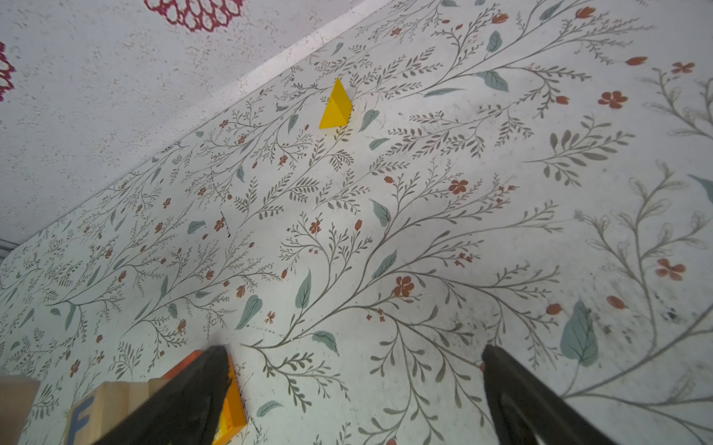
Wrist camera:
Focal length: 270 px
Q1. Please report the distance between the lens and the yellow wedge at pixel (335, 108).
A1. That's 29.3 cm.

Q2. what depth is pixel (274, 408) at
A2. Pixel (274, 408) sits about 21.0 cm away.

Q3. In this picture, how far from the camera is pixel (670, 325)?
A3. The depth is 14.2 cm.

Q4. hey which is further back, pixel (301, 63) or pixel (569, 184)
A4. Farther: pixel (301, 63)

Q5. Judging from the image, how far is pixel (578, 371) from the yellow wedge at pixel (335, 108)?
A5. Roughly 28.4 cm in a straight line.

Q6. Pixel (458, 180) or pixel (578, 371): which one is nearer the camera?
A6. That would be pixel (578, 371).

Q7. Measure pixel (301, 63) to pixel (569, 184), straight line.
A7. I'd say 39.3 cm.

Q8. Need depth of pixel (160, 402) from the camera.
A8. Somewhere near 6.9 cm.

